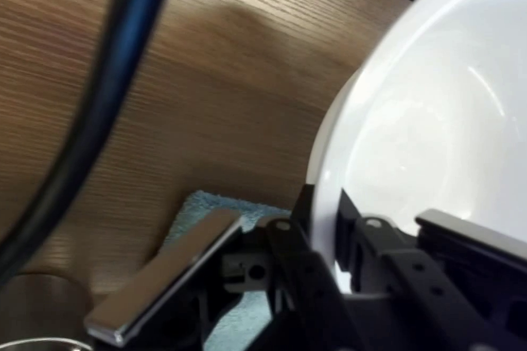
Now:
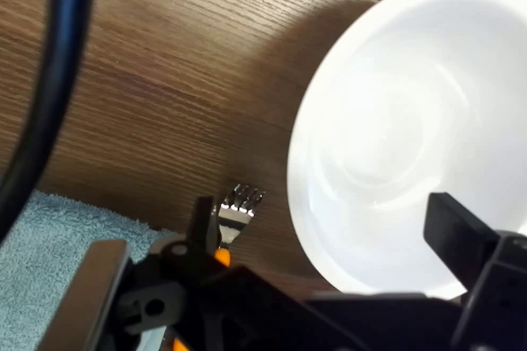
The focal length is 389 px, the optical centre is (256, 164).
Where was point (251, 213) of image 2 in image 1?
hidden
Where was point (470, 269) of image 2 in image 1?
on the gripper
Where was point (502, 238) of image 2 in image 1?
on the gripper
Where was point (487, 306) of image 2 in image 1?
on the gripper
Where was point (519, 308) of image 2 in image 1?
on the gripper
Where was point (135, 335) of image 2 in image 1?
on the gripper
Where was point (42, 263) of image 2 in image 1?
hidden
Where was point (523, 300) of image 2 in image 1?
on the gripper
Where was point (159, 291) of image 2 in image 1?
on the gripper
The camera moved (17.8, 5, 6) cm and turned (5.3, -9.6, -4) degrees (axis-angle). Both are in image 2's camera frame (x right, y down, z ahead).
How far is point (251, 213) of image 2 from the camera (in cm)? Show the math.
In image 1: hidden, so can't triangulate
Estimated depth: about 27.8 cm
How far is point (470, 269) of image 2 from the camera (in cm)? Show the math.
In image 1: it moves with the camera, so can't triangulate
Estimated depth: about 13.2 cm
